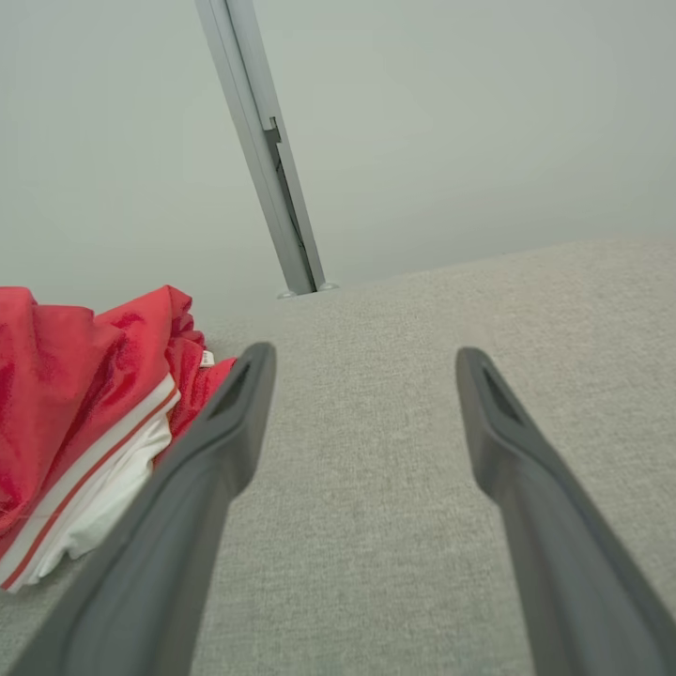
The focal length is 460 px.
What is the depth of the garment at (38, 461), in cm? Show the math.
Actual span ≈ 12.7 cm
Endpoints: (37, 304), (39, 577)
Span in the image = √((39 − 37)² + (577 − 304)²) = 273 px
Depth = focal length × actual span / span in the image = 460 × 12.7 / 273 = 21.4 cm
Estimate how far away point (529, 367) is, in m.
0.275
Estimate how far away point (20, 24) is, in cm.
56.2
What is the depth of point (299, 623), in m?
0.174
